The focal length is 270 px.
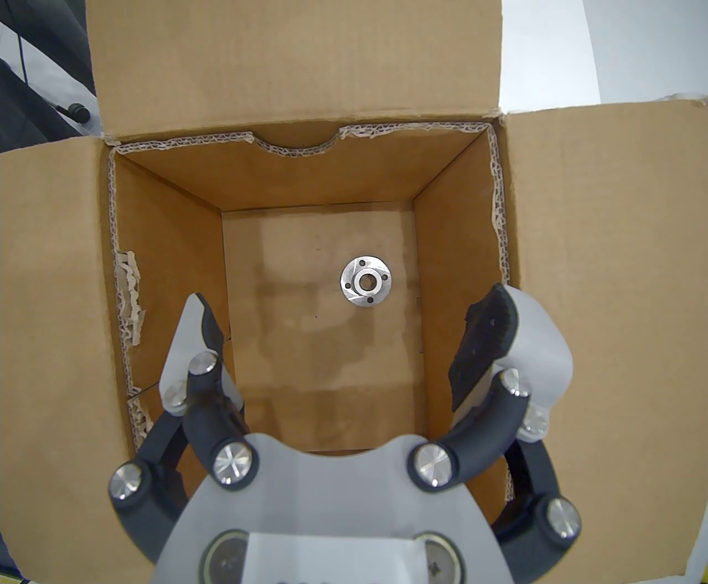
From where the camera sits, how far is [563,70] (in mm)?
303

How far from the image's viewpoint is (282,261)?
0.298 metres

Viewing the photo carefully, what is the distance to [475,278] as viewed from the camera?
17.8 centimetres

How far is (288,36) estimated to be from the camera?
5.23 inches

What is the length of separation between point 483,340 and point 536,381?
0.019 meters

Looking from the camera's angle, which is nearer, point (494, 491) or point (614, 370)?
point (614, 370)

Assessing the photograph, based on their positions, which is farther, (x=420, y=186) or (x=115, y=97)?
(x=420, y=186)

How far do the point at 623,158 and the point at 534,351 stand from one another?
0.138m

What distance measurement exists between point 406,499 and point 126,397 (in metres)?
0.173

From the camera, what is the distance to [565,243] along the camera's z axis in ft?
0.446

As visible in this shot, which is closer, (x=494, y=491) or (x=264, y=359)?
(x=494, y=491)

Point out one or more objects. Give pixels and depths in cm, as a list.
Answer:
- small round metal disc (366, 281): 29.8 cm
- box (300, 170): 19.8 cm

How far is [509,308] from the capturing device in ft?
0.274

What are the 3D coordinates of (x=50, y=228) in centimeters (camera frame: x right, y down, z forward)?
(-16.6, -3.1, 14.0)

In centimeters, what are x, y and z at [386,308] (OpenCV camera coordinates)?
(4.8, 3.0, 30.0)

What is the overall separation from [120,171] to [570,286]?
0.878 feet

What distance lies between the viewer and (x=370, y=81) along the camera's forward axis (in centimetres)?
13.9

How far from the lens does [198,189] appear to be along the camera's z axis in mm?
218
